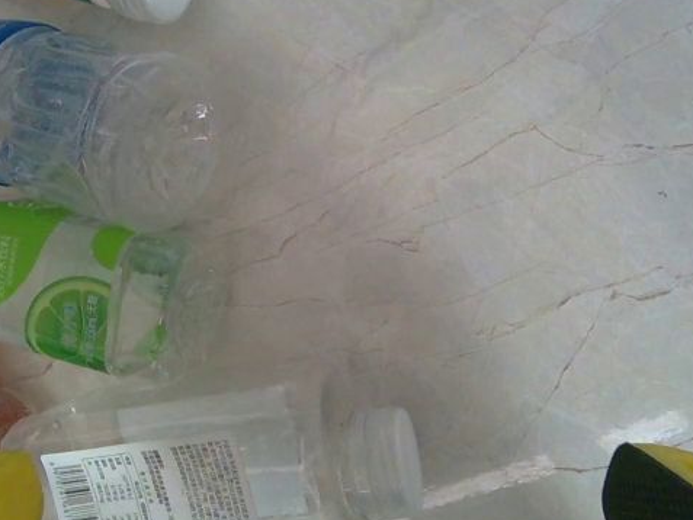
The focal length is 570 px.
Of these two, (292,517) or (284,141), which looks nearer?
(292,517)

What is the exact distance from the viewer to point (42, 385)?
0.274 meters

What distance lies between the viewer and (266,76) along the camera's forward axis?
239mm

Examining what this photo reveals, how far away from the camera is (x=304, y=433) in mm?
203

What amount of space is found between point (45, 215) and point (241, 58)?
10.2 cm

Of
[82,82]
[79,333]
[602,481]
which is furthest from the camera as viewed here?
[602,481]

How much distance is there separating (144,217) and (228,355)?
8.1cm

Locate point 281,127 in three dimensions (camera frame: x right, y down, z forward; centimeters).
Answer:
(-2.8, -5.6, 23.9)

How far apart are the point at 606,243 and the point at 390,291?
0.084m

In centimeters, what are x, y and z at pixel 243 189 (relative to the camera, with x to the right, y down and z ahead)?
(-4.5, -3.0, 24.5)

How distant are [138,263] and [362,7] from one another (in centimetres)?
13.3

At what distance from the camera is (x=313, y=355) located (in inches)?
9.67

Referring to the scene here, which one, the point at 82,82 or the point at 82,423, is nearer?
the point at 82,82

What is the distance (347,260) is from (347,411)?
0.061 metres

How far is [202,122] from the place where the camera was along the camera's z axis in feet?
0.693

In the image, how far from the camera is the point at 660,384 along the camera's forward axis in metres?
0.220

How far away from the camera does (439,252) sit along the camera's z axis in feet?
0.760

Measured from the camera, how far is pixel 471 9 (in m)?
0.221

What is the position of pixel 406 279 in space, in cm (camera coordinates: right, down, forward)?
(2.4, 0.8, 23.5)

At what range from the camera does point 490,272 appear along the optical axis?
22.9 centimetres

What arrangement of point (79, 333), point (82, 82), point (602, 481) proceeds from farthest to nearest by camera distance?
point (602, 481) > point (79, 333) > point (82, 82)

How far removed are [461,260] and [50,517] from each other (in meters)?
0.193
